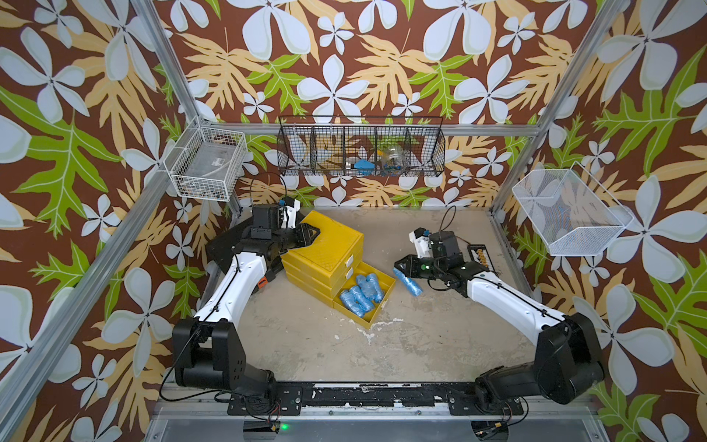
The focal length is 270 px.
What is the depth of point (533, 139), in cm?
97.4
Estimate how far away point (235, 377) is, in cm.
45.3
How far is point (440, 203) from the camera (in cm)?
125.5
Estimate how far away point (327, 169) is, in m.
1.104
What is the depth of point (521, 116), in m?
0.937
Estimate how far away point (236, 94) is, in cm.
87.7
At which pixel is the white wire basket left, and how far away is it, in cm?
(204, 161), 87.1 cm
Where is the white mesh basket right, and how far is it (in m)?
(551, 198), 0.913 m
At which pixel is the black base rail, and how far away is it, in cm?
(410, 399), 76.6 cm
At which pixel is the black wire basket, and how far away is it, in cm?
(328, 145), 98.2 cm
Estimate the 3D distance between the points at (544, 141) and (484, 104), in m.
0.276
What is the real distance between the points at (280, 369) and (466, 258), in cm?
78.6
